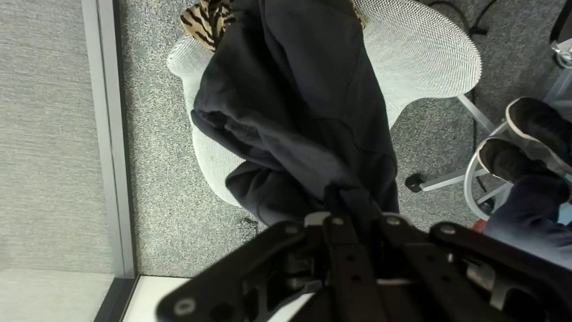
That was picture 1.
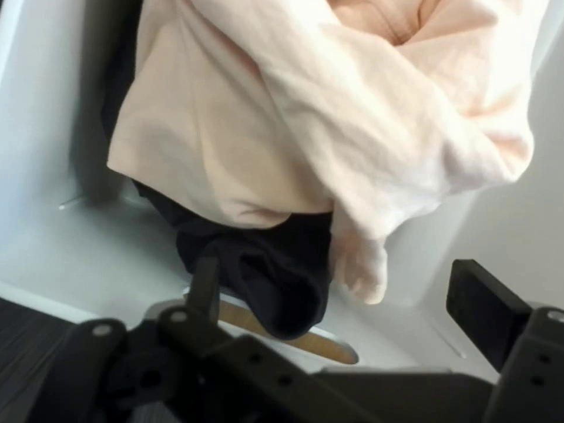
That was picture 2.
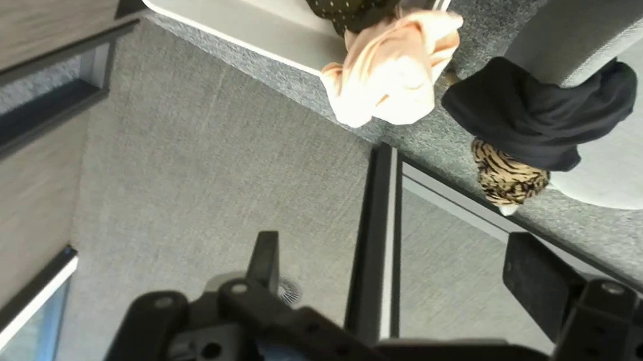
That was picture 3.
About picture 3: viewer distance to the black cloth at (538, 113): 21.8 in
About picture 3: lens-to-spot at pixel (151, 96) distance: 61.8 in
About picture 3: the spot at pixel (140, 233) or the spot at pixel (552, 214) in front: the spot at pixel (552, 214)
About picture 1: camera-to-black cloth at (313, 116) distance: 6.8 in
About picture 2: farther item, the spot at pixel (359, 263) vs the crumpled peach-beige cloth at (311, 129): the spot at pixel (359, 263)
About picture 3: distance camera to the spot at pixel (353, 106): 22.3 in
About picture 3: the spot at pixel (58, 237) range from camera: 81.6 in
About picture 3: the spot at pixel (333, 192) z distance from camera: 65.3 in
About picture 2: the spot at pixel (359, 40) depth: 6.1 in
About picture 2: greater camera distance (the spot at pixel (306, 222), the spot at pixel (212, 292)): the spot at pixel (306, 222)
